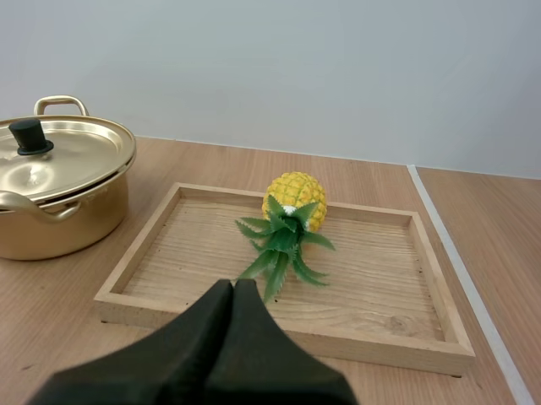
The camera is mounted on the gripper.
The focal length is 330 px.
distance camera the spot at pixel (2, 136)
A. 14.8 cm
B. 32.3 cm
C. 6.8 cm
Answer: B
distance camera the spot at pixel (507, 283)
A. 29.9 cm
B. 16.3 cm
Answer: A
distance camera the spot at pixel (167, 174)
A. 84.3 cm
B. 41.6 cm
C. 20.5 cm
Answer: B
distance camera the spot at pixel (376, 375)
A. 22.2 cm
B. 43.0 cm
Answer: A
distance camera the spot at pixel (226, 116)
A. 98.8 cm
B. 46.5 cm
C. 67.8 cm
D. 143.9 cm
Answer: B
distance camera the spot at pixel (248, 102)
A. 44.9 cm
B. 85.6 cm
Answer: A
